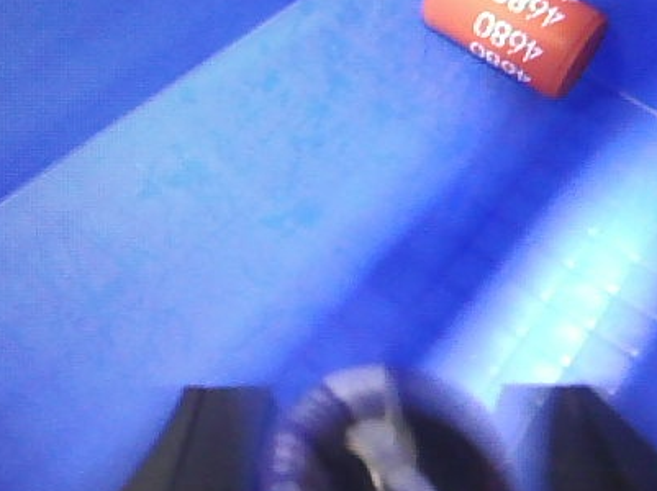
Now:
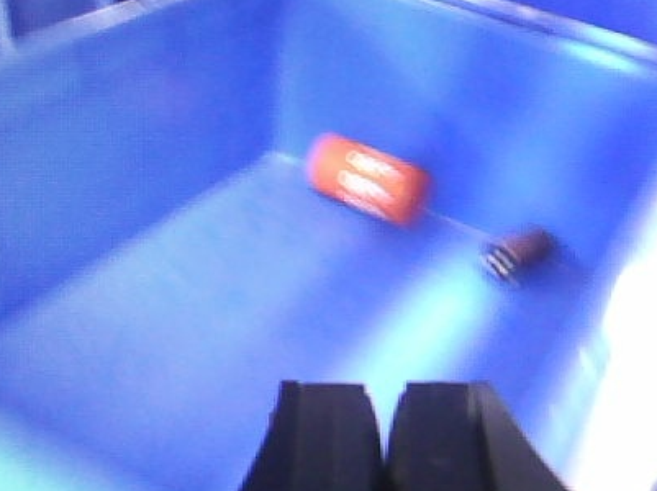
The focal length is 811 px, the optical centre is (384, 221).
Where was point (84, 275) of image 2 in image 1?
[67, 161]
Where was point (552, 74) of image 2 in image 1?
out of view
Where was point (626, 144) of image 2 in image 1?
out of view
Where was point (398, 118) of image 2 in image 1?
out of view
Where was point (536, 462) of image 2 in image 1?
on the gripper
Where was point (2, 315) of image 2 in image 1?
out of view
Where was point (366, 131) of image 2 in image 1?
out of view
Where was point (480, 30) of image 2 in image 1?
out of view
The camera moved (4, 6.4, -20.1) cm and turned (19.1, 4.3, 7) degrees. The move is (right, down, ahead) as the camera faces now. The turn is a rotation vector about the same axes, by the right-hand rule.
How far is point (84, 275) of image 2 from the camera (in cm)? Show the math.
In image 1: (67, 161)
Lens distortion: small
With the camera's turn undone = (67, 161) rotated by (-19.1, -4.3, -7) degrees = (-9, 485)
Parallax in y = 485 - 275 = 210 px
Pixels from centre = 485 - 221 = 264 px
Depth = (focal length · move down - pixels from centre · move ahead) / parallax = (811 · 6.4 - 264 · (-20.1)) / 210 = (5190.4 - (-5306.4)) / 210 = 10496.8 / 210 = 50.0 cm
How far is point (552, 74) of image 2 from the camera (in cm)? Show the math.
In image 1: out of view, so can't triangulate
Depth by eye ≈ 52.8 cm
